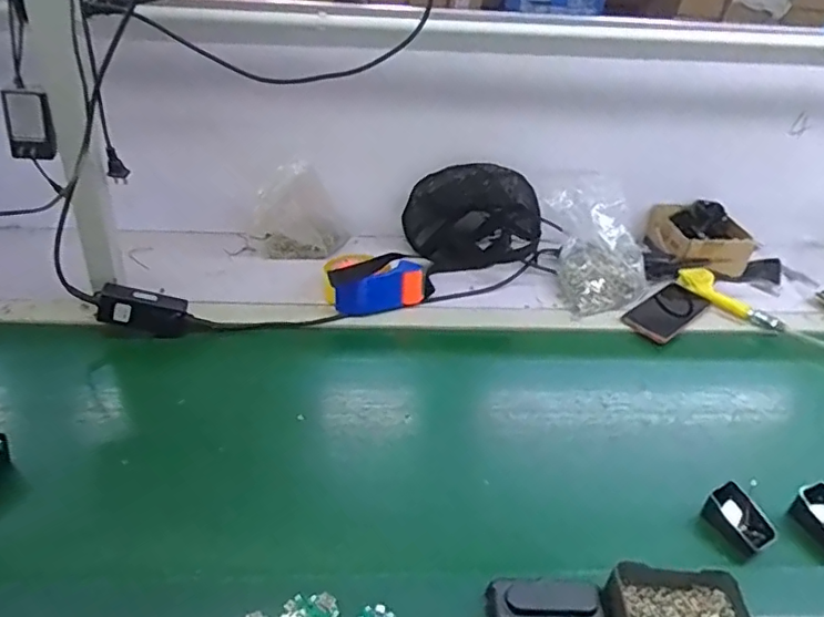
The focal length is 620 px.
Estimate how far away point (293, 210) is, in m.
1.03
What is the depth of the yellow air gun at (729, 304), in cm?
102.3
